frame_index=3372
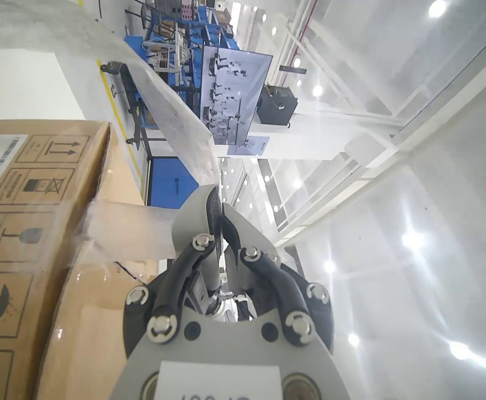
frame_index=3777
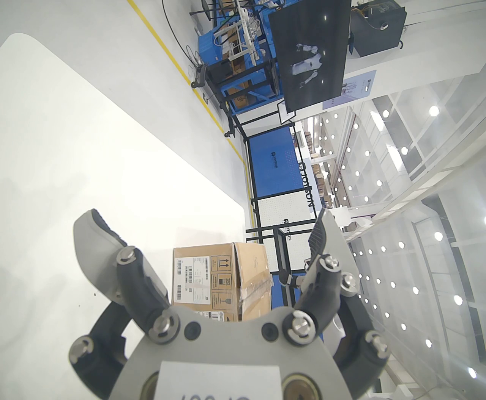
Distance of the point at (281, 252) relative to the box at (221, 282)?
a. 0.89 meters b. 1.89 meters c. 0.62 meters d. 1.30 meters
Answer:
a
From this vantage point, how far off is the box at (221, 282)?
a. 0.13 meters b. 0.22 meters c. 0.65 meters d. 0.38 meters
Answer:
d
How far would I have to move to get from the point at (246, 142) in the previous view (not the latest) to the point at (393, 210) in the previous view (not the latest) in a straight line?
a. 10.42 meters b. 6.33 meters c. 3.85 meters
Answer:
c
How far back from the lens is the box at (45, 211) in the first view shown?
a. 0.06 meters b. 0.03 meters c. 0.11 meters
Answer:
c
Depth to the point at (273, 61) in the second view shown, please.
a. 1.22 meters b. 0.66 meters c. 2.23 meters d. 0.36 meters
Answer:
c
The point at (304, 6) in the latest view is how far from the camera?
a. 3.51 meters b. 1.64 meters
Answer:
b
